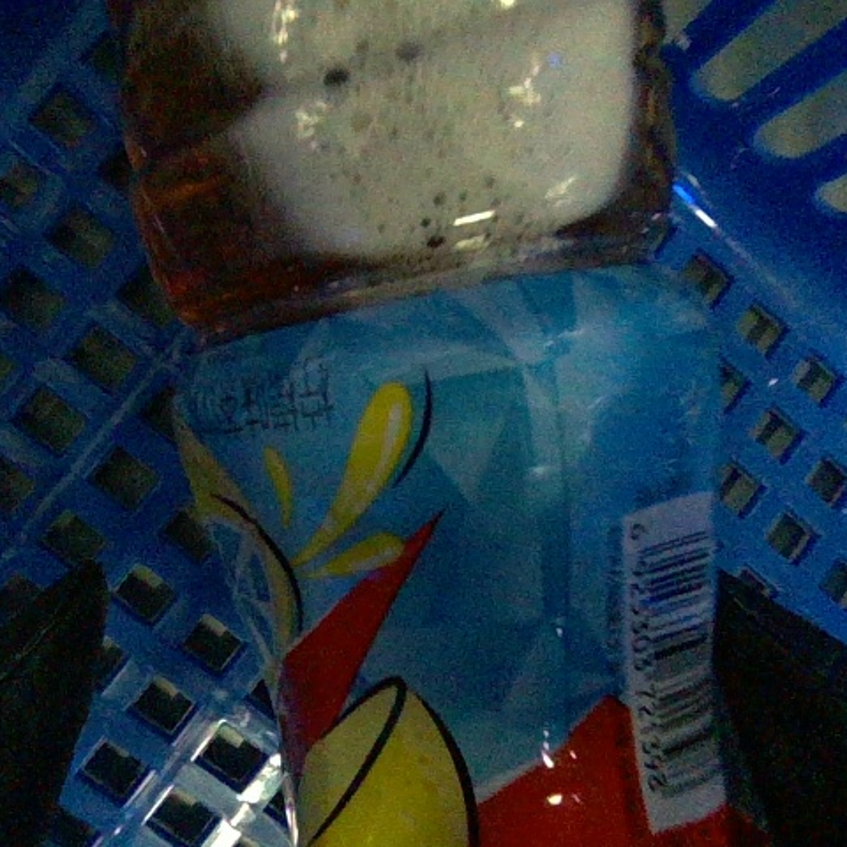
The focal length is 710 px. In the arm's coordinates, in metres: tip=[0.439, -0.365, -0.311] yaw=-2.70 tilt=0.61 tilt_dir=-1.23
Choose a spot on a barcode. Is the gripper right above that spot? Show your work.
Barcode: pixel (667, 539)
Going straight down, the gripper lands at: (387, 589)
Gap right in the picture ≈ 0.024 m
Gap up in the picture ≈ 0.009 m
Picture right, in the arm's axes = (cos(yaw), sin(yaw)) = (cos(-2.70), sin(-2.70)) = (-0.904, -0.427)
Picture up, in the arm's axes = (-sin(yaw), cos(yaw)) = (0.427, -0.904)
Move = gap right × picture right + gap up × picture up = 0.024 × (-0.904, -0.427) + 0.009 × (0.427, -0.904) = (-0.018, -0.018) m
New position = tip + move = (0.439, -0.365) + (-0.018, -0.018) = (0.421, -0.383) m
Distance to move = √((-0.018)² + (-0.018)²) = 0.025 m
Lined up (within 0.02 m)? 0.025 ≥ 0.02, so no
